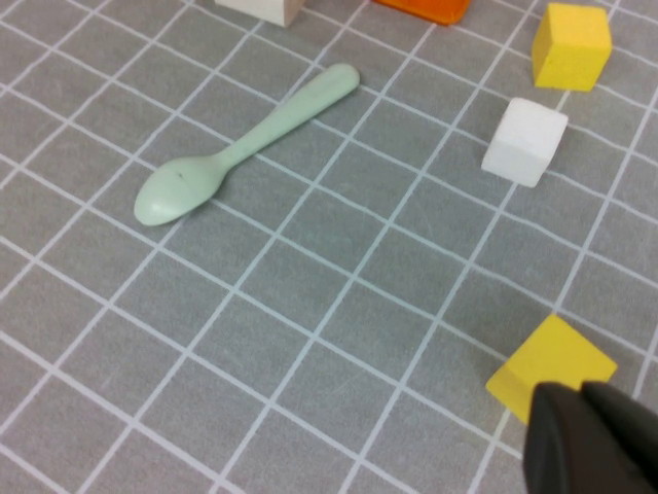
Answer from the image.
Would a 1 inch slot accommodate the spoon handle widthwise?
Yep.
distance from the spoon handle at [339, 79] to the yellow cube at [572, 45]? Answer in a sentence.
The direct distance between the spoon handle at [339, 79] and the yellow cube at [572, 45] works out to 5.2 inches.
